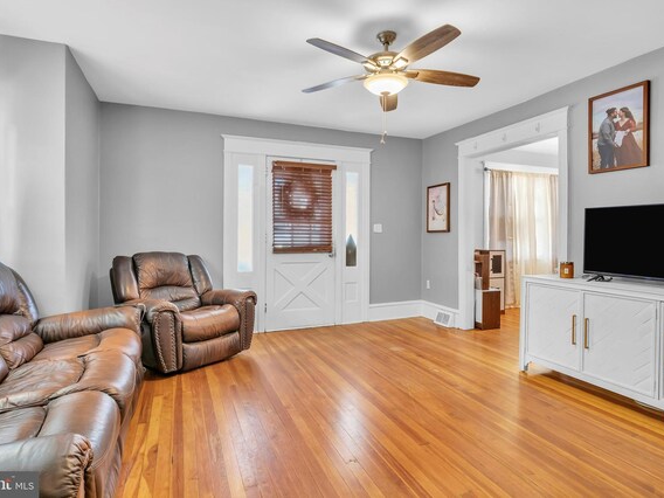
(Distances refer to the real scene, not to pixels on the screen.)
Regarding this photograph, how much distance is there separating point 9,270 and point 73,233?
2.15ft

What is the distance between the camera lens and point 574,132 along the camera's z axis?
353 cm

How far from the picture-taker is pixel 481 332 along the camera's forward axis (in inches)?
191

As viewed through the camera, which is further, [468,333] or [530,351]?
[468,333]

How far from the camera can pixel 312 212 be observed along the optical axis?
16.6 ft

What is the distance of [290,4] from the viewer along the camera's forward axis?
2387 millimetres

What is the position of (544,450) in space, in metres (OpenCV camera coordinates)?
(1.19, 1.13, 2.14)

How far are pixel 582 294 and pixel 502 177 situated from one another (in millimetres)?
3980

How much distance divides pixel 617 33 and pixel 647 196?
1235 mm

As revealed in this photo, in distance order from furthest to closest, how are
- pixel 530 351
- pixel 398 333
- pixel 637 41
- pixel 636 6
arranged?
1. pixel 398 333
2. pixel 530 351
3. pixel 637 41
4. pixel 636 6

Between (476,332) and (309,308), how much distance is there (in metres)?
2.18

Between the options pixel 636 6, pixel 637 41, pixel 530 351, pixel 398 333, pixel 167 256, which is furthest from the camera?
pixel 398 333

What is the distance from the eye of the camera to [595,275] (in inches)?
126

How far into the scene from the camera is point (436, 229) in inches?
215

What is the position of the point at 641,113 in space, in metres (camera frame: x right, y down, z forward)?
(2.43, -1.06, 3.00)

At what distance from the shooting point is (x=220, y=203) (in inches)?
184

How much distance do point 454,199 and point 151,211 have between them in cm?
380

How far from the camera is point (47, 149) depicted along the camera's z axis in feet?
9.46

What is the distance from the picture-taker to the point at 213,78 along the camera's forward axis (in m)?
3.54

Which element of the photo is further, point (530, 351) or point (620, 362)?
point (530, 351)

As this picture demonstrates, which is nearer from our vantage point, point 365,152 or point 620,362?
point 620,362

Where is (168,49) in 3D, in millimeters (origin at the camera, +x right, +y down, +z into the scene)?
(-1278, -1561, 2991)

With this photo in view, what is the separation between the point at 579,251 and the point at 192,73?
3865 mm
